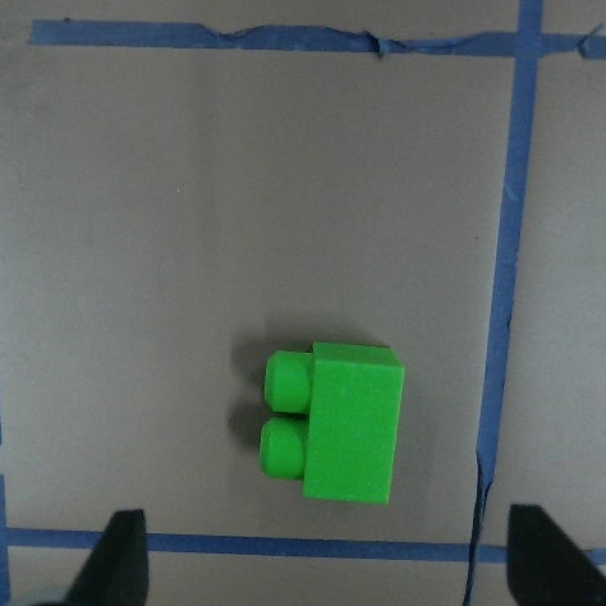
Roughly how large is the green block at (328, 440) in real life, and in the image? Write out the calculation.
Actual size ≈ 6.8 cm
Edge pixels: (324, 498), (337, 343)
Apparent size = √((337 - 324)² + (498 - 343)²) = 156 px
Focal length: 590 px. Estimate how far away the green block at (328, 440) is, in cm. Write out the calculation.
Distance = focal length · actual size / apparent size = 590 · 6.8 / 156 = 25.7 cm
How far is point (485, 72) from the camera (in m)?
0.252
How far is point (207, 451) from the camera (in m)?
0.291
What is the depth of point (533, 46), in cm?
25.0
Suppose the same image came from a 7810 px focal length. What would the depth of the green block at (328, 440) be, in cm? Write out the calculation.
Distance = focal length · actual size / apparent size = 7810 · 6.8 / 156 = 340.4 cm
